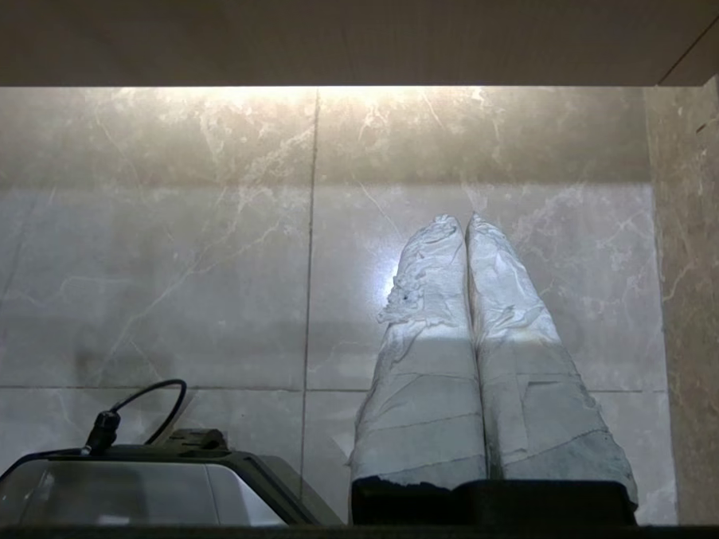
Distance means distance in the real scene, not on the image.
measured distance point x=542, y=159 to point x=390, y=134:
0.244 metres.
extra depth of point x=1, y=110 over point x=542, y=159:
0.133 metres.
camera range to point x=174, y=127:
0.868 metres.
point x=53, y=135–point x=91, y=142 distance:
0.067 metres.
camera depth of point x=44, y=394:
0.825 metres.
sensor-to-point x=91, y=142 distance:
0.883 metres.
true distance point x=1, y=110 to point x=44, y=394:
0.475 metres.
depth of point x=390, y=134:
0.818 metres.
